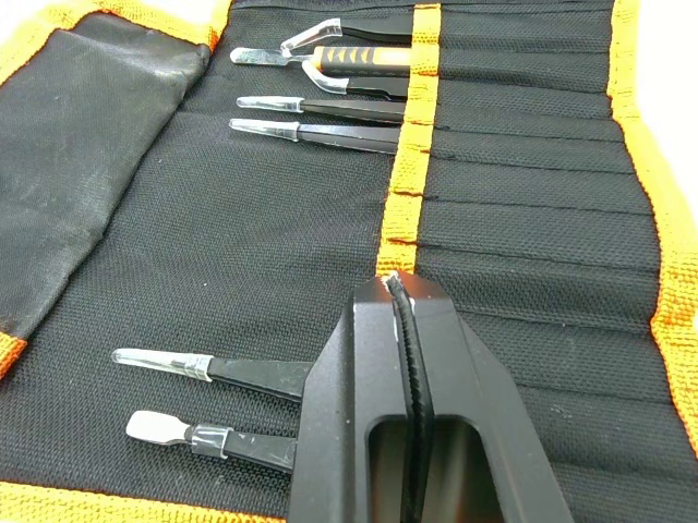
Tell me the distance from the viewpoint to the open tool roll near (524, 217). Report lengths in centimetres.
=> Roughly 11.3 cm.
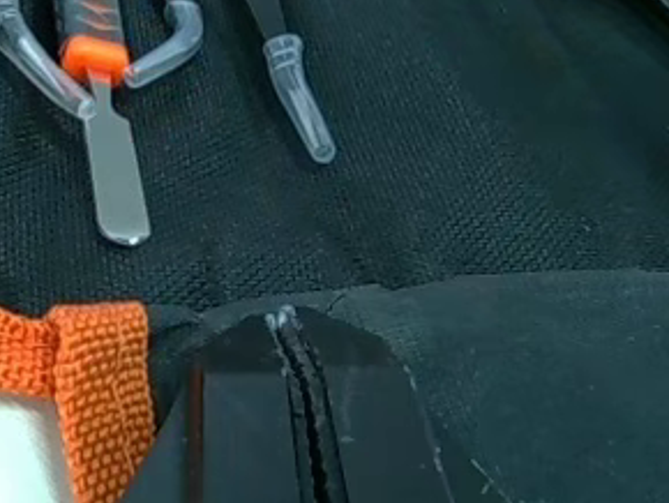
Tell me the distance from the viewpoint to the black orange-edged fabric tool roll near (432, 139). Report lengths in centimetres.
=> Roughly 14.6 cm.
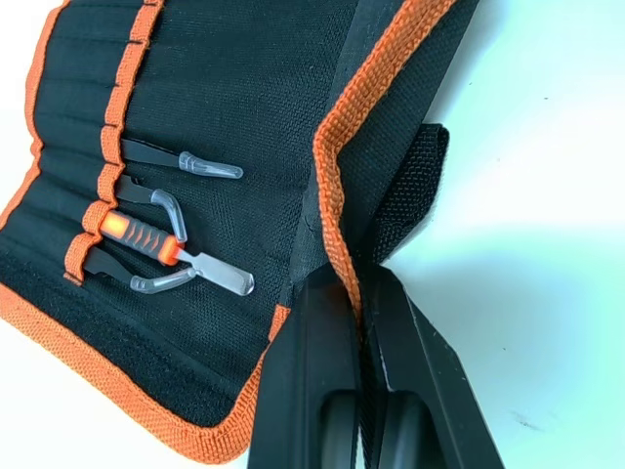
Tell me the distance from the viewpoint to the spot at pixel (146, 177). Report lengths in centimetres.
=> Roughly 14.4 cm.
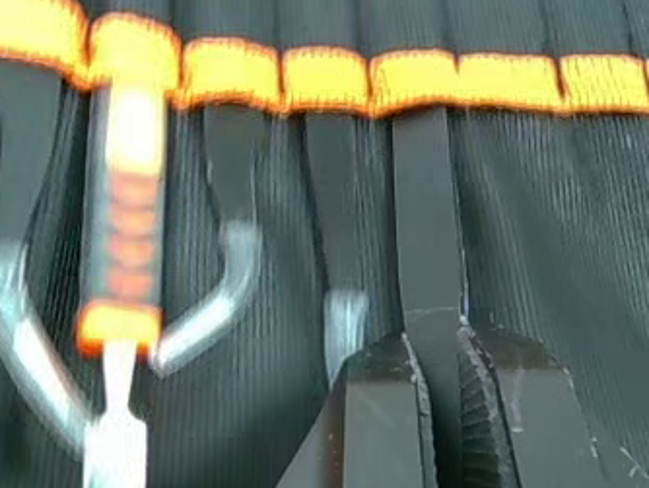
Tell me the distance from the viewpoint to the tweezers near (424, 230). Report lengths in centimetres.
=> Roughly 11.5 cm.
